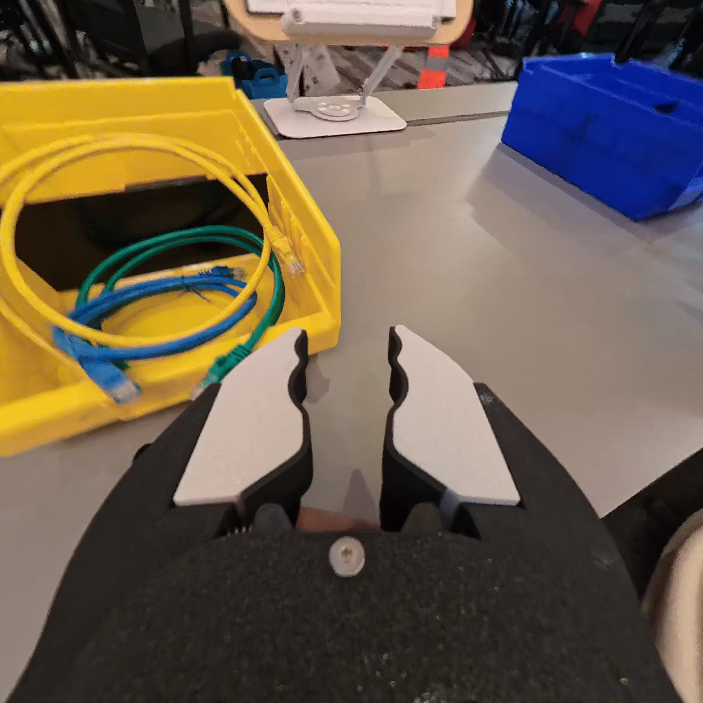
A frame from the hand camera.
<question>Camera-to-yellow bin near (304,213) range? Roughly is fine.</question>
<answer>19 cm.</answer>
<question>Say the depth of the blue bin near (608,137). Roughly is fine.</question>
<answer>38 cm.</answer>
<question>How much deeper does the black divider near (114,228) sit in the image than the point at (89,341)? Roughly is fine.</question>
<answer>5 cm.</answer>
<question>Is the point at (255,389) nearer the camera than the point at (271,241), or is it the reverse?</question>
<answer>The point at (255,389).</answer>
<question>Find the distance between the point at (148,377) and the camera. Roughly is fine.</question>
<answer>17 cm.</answer>
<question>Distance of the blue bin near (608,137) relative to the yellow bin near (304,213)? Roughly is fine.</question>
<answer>45 cm.</answer>
